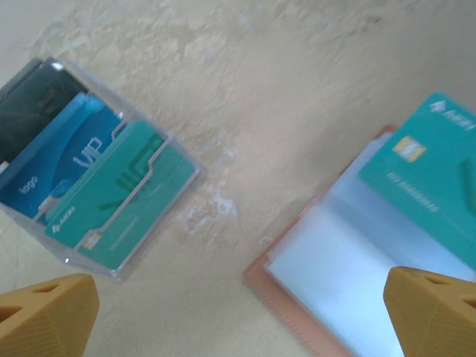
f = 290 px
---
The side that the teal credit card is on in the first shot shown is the left.
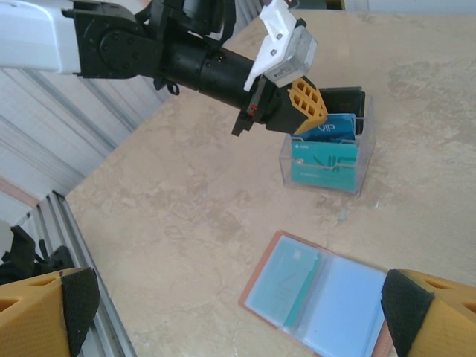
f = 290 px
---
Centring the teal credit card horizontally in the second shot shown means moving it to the left.
